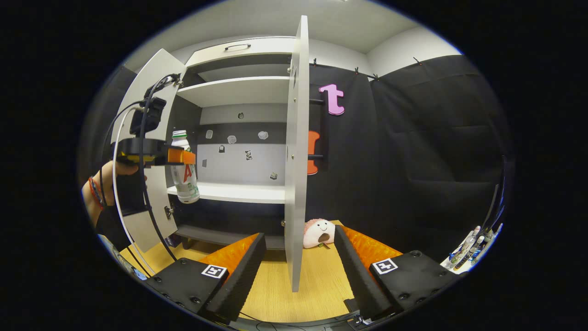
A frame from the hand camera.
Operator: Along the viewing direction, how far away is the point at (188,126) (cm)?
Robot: about 55.5 centimeters
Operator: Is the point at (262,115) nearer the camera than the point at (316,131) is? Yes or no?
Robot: yes
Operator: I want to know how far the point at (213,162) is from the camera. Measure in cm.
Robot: about 70.8 centimeters
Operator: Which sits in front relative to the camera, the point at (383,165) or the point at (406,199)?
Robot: the point at (406,199)
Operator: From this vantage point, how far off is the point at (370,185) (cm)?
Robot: about 102.4 centimeters
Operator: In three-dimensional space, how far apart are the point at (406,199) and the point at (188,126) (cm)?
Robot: about 141.6 centimeters
